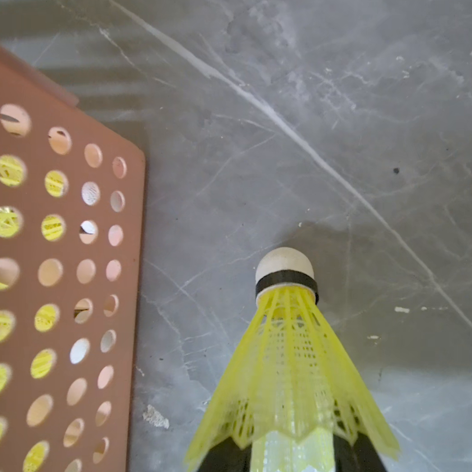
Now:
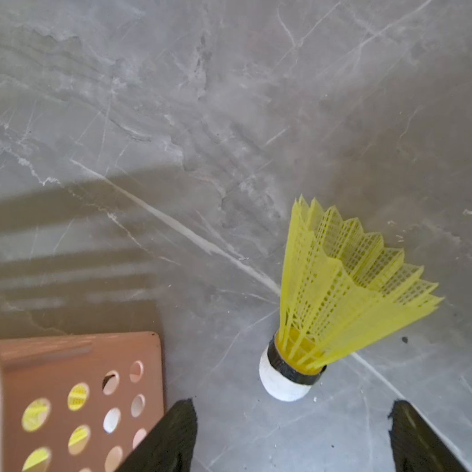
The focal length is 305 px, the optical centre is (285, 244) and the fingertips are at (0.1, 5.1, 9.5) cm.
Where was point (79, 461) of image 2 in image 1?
[53, 204]
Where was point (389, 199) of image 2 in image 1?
[401, 36]
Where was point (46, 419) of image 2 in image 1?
[24, 133]
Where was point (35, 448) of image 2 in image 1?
[11, 153]
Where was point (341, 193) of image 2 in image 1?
[354, 26]
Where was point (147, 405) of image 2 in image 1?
[126, 208]
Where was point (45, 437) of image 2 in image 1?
[21, 150]
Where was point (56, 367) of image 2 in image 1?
[38, 91]
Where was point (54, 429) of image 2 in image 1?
[31, 150]
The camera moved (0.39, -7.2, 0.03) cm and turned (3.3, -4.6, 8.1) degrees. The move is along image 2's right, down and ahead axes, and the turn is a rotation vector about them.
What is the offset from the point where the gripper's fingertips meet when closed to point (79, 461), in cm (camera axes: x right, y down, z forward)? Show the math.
Match in image 1: (53, 204)
Lens distortion: small
Corrected for the turn = (53, 204) rotated by (-3.3, 4.6, -8.1) degrees = (88, 253)
Parallax in y = 253 − 461 = -208 px
Pixels from centre = 253 − 244 = 9 px
Depth = (focal length × move down − pixels from centre × move ahead) / parallax = (305 × (-7.2) − 9 × 0.03) / (-208) = (-2196 − 0.27) / (-208) = -2196.27 / (-208) = 10.6 cm
Right of the camera ≈ -7.2 cm
Down from the camera ≈ 7.1 cm
From the fingertips = (right, down, depth) − fingertips = (-7.2, 7.1, 10.6) − (0.1, 5.1, 9.5) = (-7.3, 2.0, 1.1) cm
Would closing now pinch that exact spot? no
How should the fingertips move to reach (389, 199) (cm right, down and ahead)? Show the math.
Match in image 1: (401, 36)
Lens distortion: small
Corrected for the turn = (401, 36) rotated by (-3.3, 4.6, -8.1) degrees = (395, 39)
Parallax in y = 39 − 199 = -160 px
Pixels from centre = 39 − 244 = -205 px
Depth = (focal length × move down − pixels from centre × move ahead) / parallax = (305 × (-7.2) − (-205) × 0.03) / (-160) = (-2196 − (-6.15)) / (-160) = -2189.85 / (-160) = 13.7 cm
Right of the camera = (x − centre x) × depth / focal length = (389 − 285) × 13.7 / 305 = 4.7 cm
Down from the camera = (y − centre y) × depth / focal length = (199 − 244) × 13.7 / 305 = -2.0 cm
From the fingertips = (right, down, depth) − fingertips = (4.7, -2.0, 13.7) − (0.1, 5.1, 9.5) = (4.6, -7.1, 4.2) cm
Would closing now pinch that exact spot? no
